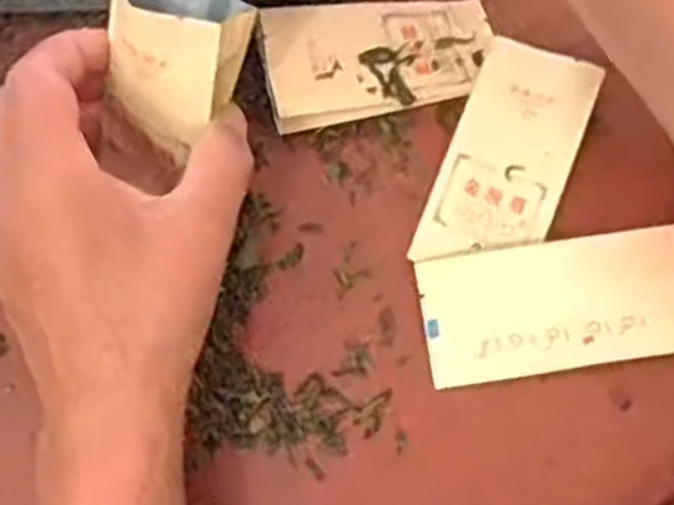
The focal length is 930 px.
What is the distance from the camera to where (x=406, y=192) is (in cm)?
40.5

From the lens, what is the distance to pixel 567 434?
0.371 meters

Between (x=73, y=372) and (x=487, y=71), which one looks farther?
(x=487, y=71)

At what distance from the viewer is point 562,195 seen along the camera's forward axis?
0.393m

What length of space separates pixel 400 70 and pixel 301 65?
0.045 meters

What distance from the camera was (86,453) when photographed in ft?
0.988

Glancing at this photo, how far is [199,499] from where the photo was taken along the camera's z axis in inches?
14.46

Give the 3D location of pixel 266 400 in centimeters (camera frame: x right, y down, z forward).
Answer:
(-2.8, 5.9, 37.5)

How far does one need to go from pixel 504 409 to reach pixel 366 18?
0.182m

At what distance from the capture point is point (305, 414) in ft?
1.230

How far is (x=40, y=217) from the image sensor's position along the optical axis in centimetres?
30.7

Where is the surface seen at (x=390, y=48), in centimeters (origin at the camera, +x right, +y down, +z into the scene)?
(2.4, -9.3, 41.5)

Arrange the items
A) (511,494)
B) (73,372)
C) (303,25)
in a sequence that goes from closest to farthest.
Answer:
1. (73,372)
2. (511,494)
3. (303,25)

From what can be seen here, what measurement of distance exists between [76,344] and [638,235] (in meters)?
0.223

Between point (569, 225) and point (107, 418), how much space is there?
20.4 centimetres

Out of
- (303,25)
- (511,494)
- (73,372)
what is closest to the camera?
(73,372)

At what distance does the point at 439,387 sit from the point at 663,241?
10.9 cm

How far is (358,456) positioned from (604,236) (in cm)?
13.4

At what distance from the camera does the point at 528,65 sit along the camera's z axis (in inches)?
15.88

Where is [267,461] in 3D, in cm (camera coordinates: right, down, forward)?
(-2.7, 8.2, 37.1)

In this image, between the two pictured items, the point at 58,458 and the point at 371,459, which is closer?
the point at 58,458

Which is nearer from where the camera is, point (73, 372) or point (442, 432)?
point (73, 372)

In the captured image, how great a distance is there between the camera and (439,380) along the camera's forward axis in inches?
14.88
